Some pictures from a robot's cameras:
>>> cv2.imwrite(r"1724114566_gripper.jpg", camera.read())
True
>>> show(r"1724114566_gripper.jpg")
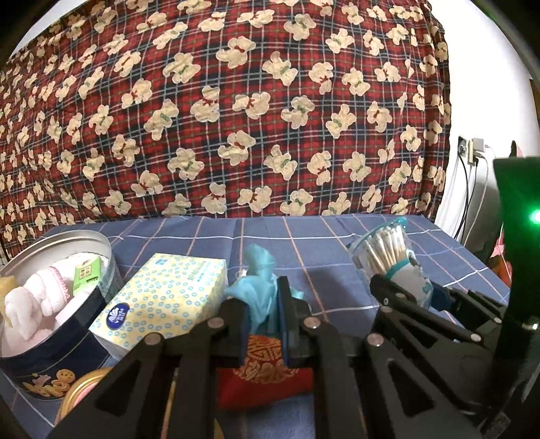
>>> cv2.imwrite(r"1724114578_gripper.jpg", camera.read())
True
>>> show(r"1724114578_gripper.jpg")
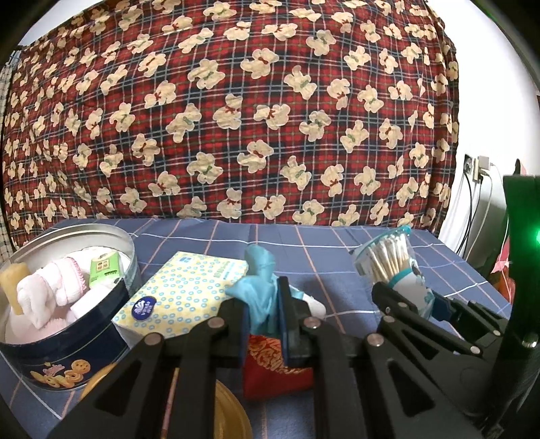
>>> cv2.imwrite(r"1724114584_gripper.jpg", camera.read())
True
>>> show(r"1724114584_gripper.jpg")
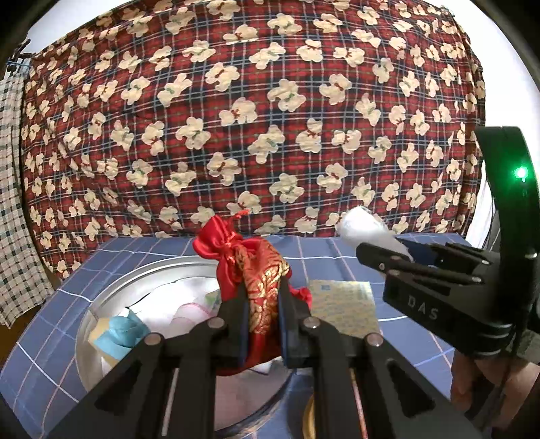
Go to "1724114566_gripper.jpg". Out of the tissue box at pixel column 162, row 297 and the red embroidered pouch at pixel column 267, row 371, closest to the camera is the red embroidered pouch.
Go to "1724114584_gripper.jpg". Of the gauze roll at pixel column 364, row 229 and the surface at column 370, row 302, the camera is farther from the surface at column 370, row 302.
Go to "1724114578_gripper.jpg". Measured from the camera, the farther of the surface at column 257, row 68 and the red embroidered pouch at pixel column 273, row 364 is the surface at column 257, row 68.
